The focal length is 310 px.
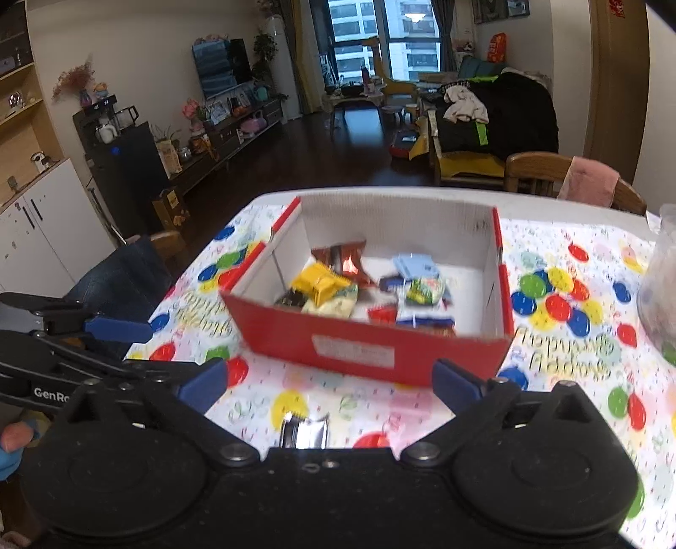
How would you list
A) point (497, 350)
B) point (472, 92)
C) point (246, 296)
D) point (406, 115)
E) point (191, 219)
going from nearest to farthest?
point (497, 350)
point (246, 296)
point (472, 92)
point (191, 219)
point (406, 115)

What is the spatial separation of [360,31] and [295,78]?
130.1 cm

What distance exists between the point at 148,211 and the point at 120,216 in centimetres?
28.2

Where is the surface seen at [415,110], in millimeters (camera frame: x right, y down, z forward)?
(1019, -2177, 3320)

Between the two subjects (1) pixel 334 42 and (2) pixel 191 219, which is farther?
(1) pixel 334 42

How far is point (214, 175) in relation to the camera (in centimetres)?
300.6

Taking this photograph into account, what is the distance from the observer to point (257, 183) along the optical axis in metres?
2.63

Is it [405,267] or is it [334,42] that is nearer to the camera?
[405,267]

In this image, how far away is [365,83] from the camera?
3131mm

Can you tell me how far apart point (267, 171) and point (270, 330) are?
2.79 meters

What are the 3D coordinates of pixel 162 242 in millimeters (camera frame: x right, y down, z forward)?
(-389, -104, 647)

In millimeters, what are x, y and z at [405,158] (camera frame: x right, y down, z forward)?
(643, -1133, 2539)

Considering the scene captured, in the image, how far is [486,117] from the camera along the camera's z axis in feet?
4.91

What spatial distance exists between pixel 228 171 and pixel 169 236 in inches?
107.01

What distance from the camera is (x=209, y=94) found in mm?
2920

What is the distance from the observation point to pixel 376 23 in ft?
11.32

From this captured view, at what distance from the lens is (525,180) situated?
739 mm

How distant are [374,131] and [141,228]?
8.608ft

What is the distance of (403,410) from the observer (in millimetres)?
299

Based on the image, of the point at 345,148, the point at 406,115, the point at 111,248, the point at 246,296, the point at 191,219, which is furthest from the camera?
the point at 406,115

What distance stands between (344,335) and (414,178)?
2.21 m

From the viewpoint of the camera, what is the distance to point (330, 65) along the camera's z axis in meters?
4.04
